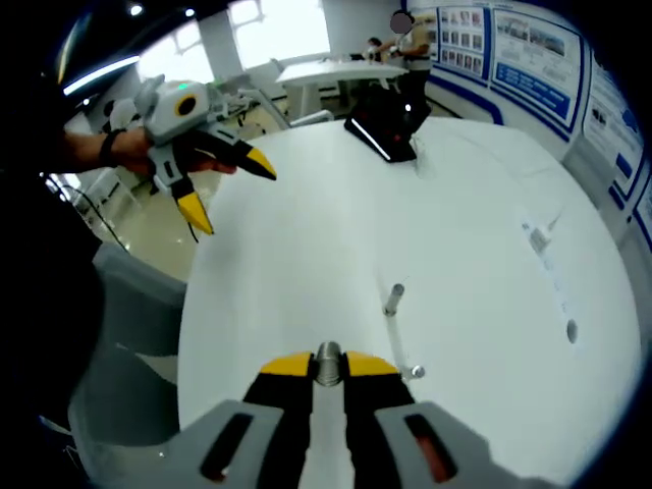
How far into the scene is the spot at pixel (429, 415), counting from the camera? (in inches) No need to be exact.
2 inches
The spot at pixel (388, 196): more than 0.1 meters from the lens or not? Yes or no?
Yes
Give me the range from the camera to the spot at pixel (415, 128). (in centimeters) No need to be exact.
33 centimeters
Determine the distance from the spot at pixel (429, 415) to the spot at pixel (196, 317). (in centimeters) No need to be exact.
30 centimeters
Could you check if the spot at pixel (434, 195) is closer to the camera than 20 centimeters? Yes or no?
No
